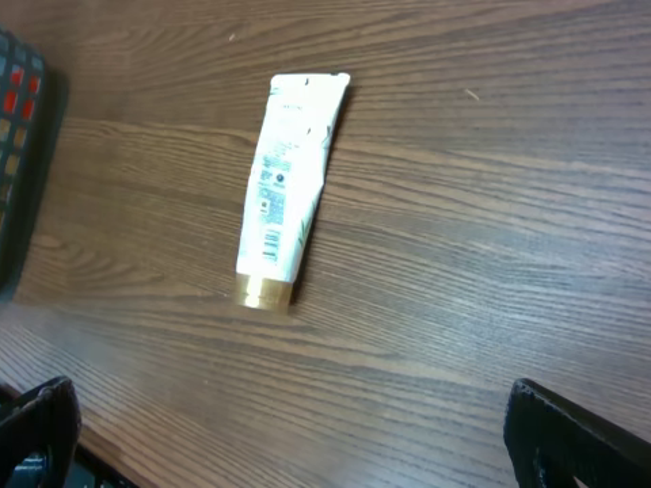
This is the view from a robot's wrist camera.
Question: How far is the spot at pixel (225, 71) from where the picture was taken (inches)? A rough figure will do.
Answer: Roughly 18 inches from the viewpoint.

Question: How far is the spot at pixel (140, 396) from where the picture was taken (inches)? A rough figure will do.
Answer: Roughly 17 inches from the viewpoint.

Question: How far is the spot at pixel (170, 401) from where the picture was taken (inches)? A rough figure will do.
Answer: Roughly 17 inches from the viewpoint.

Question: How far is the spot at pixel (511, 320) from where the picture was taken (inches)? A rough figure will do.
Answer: Roughly 12 inches from the viewpoint.

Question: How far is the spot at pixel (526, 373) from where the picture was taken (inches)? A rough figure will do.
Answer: Roughly 12 inches from the viewpoint.

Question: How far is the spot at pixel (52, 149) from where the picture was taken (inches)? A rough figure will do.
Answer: Roughly 22 inches from the viewpoint.

